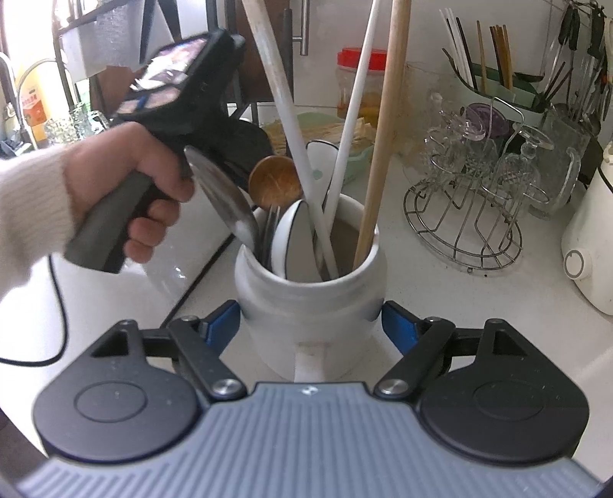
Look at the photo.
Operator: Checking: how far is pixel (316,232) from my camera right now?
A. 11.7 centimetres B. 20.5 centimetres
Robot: A
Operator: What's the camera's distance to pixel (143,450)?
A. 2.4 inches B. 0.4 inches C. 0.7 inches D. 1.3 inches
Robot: D
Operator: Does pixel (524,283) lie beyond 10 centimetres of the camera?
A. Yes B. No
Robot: A
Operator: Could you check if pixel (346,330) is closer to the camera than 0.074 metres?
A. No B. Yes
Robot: A
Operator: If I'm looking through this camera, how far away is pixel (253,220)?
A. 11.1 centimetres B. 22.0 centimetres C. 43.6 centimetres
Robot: A
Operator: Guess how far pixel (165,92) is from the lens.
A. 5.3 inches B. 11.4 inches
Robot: A
